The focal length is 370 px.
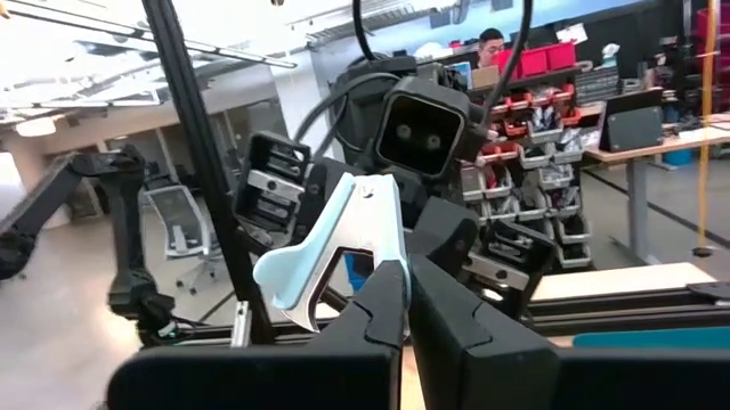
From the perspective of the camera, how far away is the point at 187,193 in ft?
10.503

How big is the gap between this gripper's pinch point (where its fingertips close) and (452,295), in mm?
34

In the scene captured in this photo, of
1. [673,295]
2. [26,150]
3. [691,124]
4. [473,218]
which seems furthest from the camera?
[26,150]

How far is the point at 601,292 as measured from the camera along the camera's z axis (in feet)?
1.949

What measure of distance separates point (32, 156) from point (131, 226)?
5025 mm

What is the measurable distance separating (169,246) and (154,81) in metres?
2.183

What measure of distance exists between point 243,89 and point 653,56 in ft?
15.303

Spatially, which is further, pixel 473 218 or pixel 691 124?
pixel 691 124

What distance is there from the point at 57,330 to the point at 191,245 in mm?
1218

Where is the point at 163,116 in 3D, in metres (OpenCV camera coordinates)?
(-2.462, -1.098, 4.412)

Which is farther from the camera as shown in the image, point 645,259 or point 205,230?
point 205,230

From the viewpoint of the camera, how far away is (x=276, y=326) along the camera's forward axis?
0.680m

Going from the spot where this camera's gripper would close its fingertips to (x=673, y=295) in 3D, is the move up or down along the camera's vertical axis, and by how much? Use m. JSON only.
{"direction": "down", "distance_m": 0.112}

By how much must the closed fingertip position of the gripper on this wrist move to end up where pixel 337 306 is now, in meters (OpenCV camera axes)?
(-0.057, 0.141, 0.474)

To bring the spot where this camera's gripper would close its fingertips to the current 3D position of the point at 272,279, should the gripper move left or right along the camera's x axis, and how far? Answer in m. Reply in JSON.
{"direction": "left", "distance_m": 0.043}

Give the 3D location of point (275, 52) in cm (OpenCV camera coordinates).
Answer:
(-111.1, -188.3, 444.9)

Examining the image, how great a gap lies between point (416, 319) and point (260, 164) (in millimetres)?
172

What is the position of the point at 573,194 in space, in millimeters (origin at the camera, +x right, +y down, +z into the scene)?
(1130, -70, 1989)

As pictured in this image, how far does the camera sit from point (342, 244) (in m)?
0.126

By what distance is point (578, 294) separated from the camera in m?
0.604

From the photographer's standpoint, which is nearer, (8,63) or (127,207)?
(127,207)

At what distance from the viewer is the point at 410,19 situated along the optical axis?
4528 mm

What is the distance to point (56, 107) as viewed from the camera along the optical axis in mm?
4107

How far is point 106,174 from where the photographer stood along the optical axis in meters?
0.667

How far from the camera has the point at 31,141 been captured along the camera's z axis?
13.977 ft

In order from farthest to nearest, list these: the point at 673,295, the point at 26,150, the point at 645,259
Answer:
1. the point at 26,150
2. the point at 645,259
3. the point at 673,295

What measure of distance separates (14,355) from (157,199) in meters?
1.533
